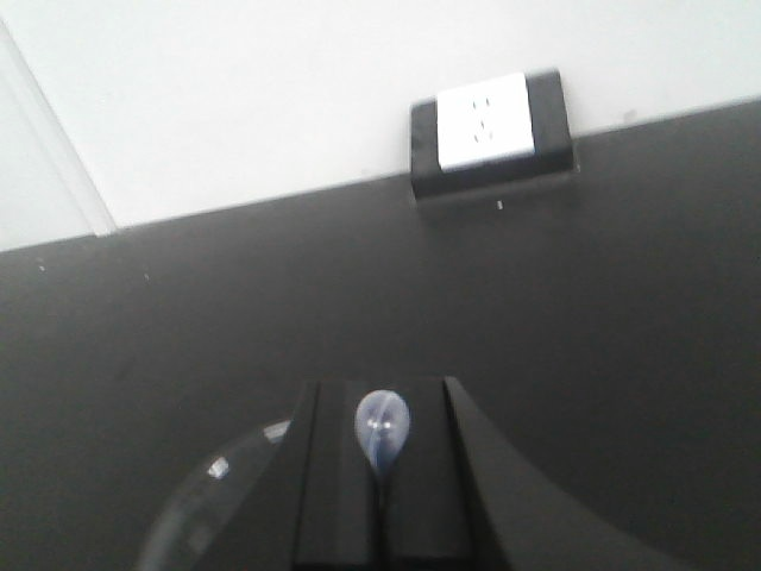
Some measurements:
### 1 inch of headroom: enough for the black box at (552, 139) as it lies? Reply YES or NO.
NO

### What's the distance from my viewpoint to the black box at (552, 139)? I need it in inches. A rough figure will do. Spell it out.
twenty inches

